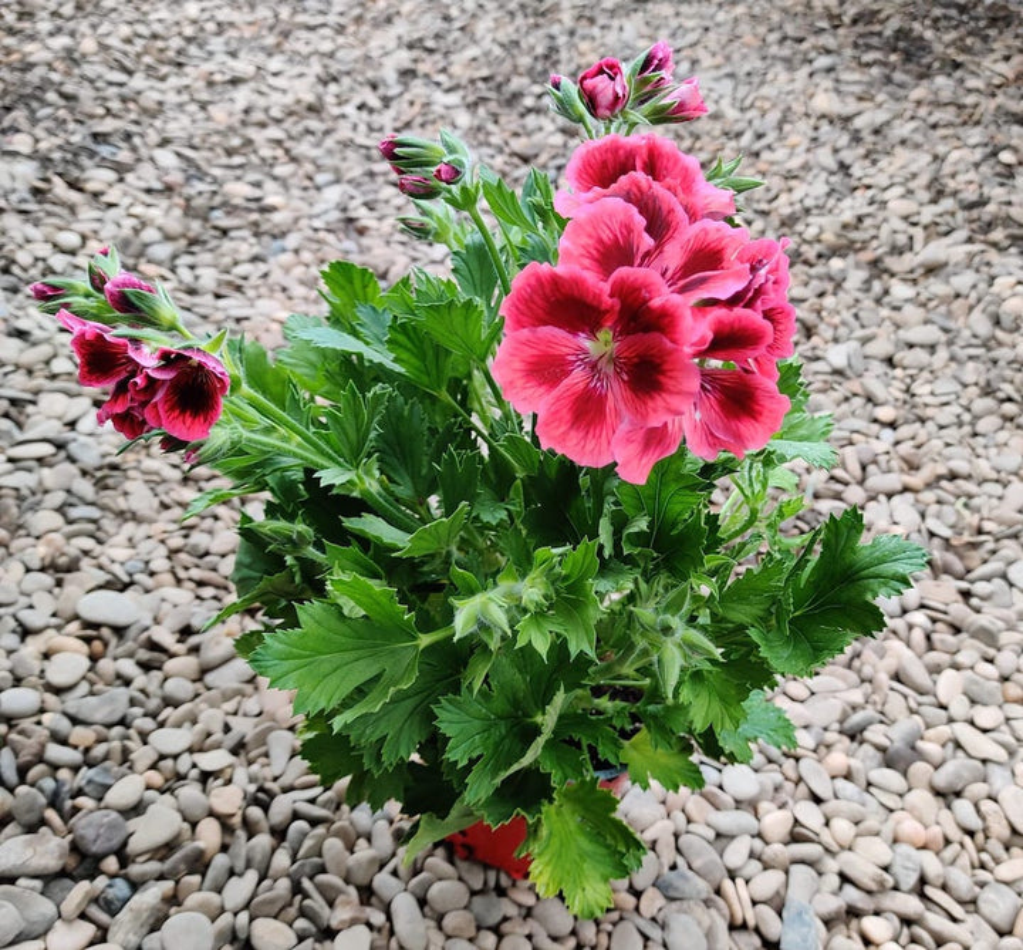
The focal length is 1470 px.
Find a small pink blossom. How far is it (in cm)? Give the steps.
Location: (594, 357)
Edge pixels: (502, 310), (689, 404)
Apparent size = √((689 − 502)² + (404 − 310)²) = 209 px
Actual size ≈ 5.7 cm
Distance from the camera = focal length × actual size / apparent size = 1470 × 5.7 / 209 = 40.1 cm
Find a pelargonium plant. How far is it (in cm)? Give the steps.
Location: (522, 484)
Edge pixels: (380, 150), (642, 854)
Apparent size = √((642 − 380)² + (854 − 150)²) = 751 px
Actual size ≈ 25.1 cm
Distance from the camera = focal length × actual size / apparent size = 1470 × 25.1 / 751 = 49.1 cm
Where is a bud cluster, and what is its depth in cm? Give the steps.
Location: (628, 93)
Edge pixels: (551, 98), (698, 88)
Apparent size = √((698 − 551)² + (98 − 88)²) = 147 px
Actual size ≈ 4.9 cm
Distance from the camera = focal length × actual size / apparent size = 1470 × 4.9 / 147 = 49.0 cm
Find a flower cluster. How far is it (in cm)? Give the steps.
Location: (647, 317)
Edge pixels: (644, 479), (647, 135)
Apparent size = √((647 − 644)² + (479 − 135)²) = 344 px
Actual size ≈ 9.4 cm
Distance from the camera = focal length × actual size / apparent size = 1470 × 9.4 / 344 = 40.2 cm
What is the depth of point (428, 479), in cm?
53.2
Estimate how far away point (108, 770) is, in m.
0.68
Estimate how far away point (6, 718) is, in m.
0.69
